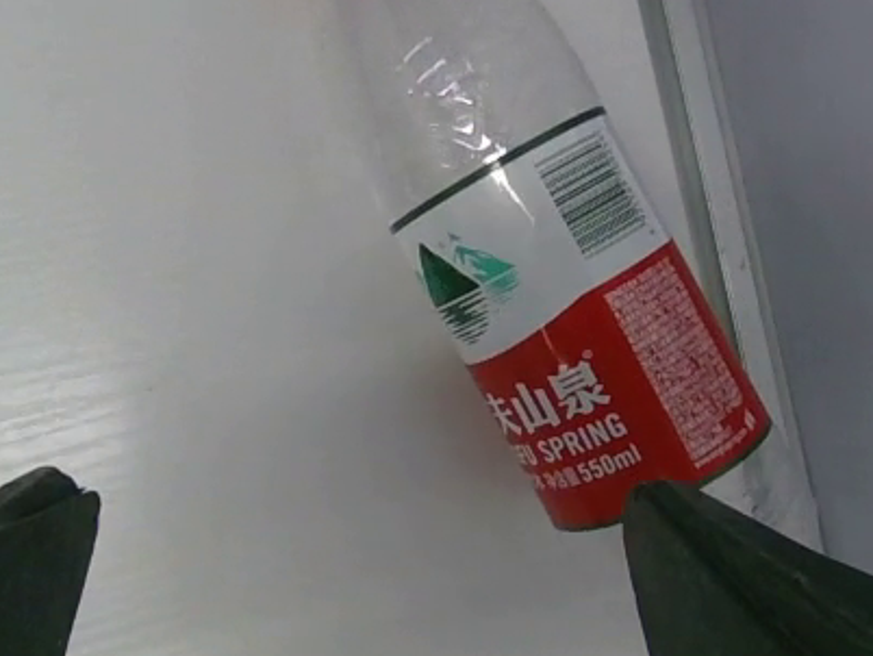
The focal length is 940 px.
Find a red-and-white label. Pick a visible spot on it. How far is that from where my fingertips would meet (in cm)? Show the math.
Where the fingertips would meet: at (354, 487), depth ≈ 14.9 cm
Red-and-white label: at (552, 272), depth ≈ 22.0 cm
Forward = object depth - fingertip depth = 22.0 - 14.9 = 7.1 cm
Right of the fingertips ≈ 4.5 cm
Down from the fingertips ≈ -4.1 cm
Distance = sqrt(forward^2 + right^2 + down^2) = sqrt(7.1^2 + 4.5^2 + (-4.1)^2) = 9.4 cm
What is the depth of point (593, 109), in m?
0.23
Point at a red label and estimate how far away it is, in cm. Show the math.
Location: (624, 402)
Edge pixels: (519, 455), (726, 341)
Span in pixels = sqrt((726 - 519)^2 + (455 - 341)^2) = 236 px
Real span ≈ 5.8 cm
Distance from the camera = focal length * real span / span in pixels = 940 * 5.8 / 236 = 23.1 cm
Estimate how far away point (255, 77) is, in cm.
27.0
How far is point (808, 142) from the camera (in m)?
0.27
